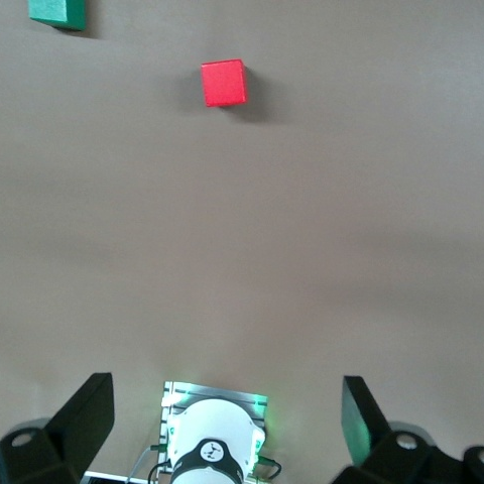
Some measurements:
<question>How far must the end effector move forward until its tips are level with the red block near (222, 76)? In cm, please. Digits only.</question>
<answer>36.2</answer>
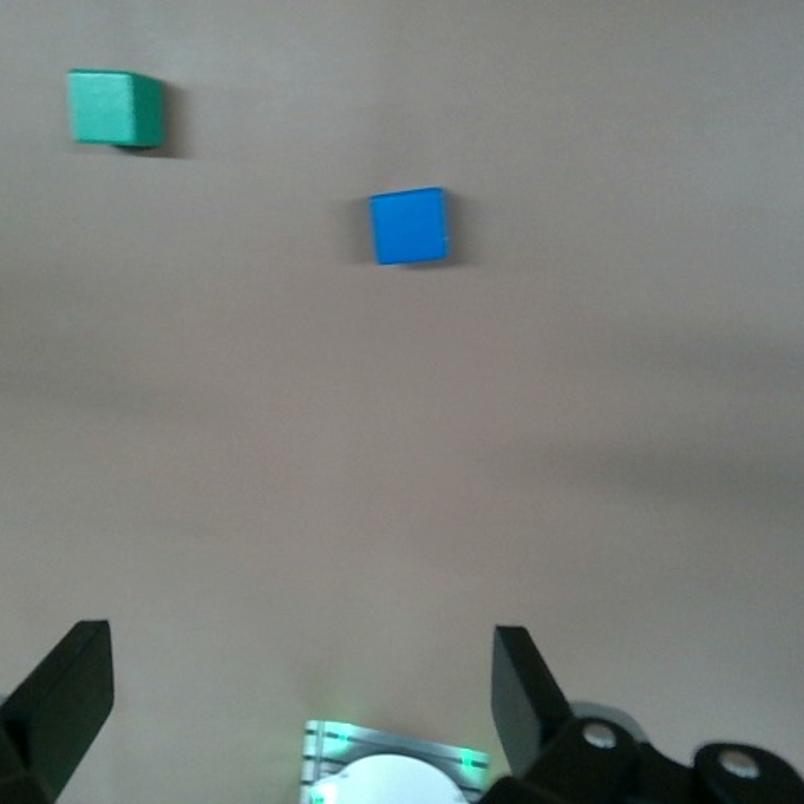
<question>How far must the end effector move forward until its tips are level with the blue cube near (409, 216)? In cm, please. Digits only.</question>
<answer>31.6</answer>
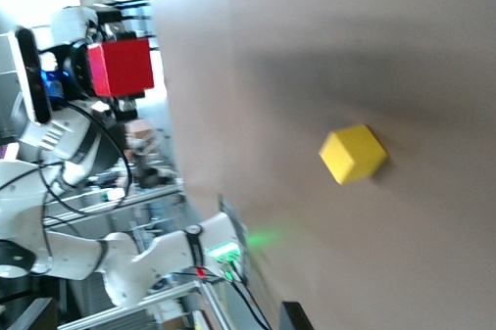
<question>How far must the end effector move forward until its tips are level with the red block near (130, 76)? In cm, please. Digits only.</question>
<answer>27.5</answer>
